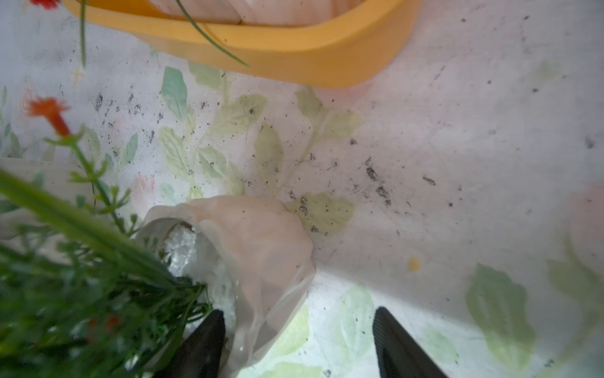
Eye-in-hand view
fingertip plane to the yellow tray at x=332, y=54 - 5.4 centimeters
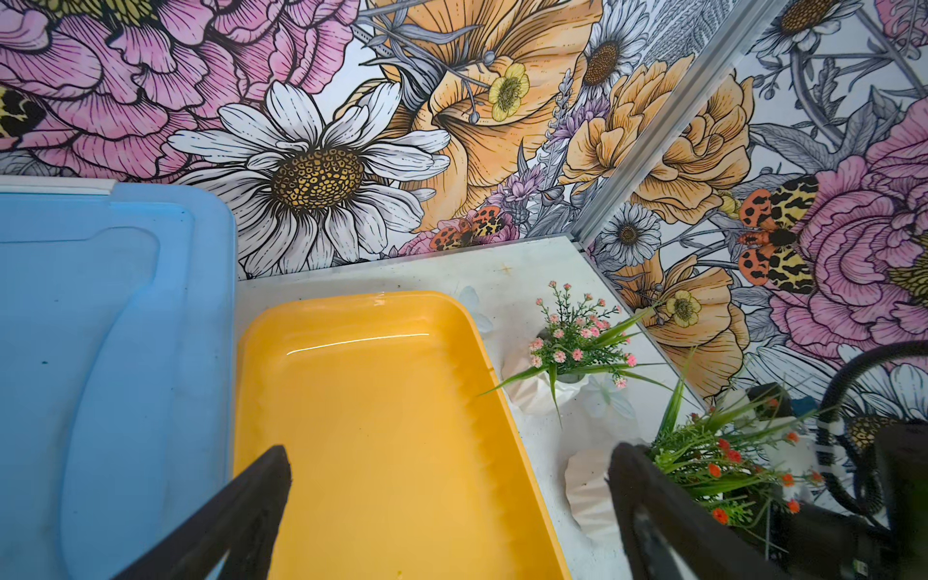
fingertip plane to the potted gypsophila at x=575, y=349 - 21.4 centimeters
